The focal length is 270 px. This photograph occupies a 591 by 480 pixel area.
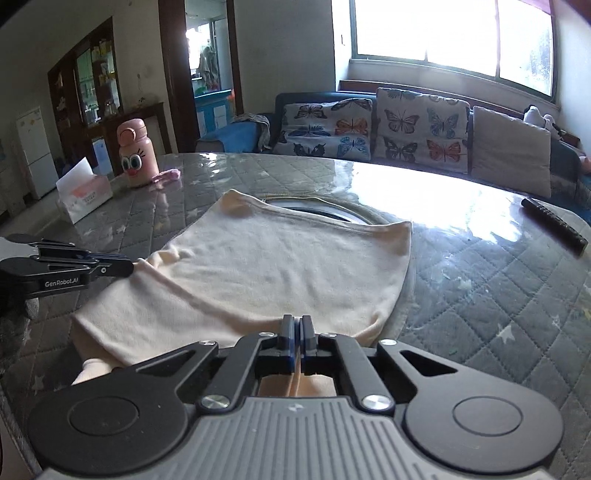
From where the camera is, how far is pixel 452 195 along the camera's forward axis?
42.3 cm

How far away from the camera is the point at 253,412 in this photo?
52 millimetres

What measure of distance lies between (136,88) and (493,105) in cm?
348.0

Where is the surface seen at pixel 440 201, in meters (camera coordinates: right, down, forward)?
(0.242, -0.091, 0.406)

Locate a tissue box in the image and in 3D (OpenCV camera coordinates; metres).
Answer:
(87, 194), at (-0.435, -0.128, 0.442)

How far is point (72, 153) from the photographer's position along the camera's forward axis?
117.78 inches

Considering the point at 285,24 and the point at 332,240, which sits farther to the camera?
the point at 285,24

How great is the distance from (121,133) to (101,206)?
6.44 inches

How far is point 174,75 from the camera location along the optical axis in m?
2.063

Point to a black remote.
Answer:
(556, 225)

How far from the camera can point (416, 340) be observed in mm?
210

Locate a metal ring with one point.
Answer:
(332, 212)

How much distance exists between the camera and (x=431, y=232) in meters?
0.335

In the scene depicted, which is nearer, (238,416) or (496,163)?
(238,416)

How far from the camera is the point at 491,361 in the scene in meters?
0.180

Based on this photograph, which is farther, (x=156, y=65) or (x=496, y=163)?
(x=156, y=65)

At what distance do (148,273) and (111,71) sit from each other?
3.856m

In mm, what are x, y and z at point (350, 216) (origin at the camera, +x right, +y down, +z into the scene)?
(76, -54, 374)

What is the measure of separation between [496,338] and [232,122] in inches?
71.35

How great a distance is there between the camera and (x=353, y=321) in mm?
230
